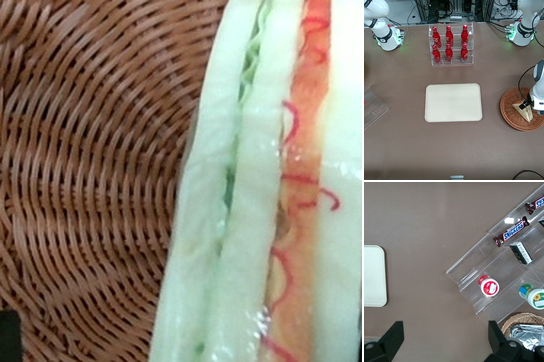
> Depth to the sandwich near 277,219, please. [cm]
14.0 cm
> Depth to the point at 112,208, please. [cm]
24.2 cm
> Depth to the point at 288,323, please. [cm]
13.2 cm
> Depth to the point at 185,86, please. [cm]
22.5 cm
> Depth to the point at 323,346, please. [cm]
13.1 cm
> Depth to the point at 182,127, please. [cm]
23.0 cm
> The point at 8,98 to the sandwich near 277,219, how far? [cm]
14.4 cm
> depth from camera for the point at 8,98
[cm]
23.9 cm
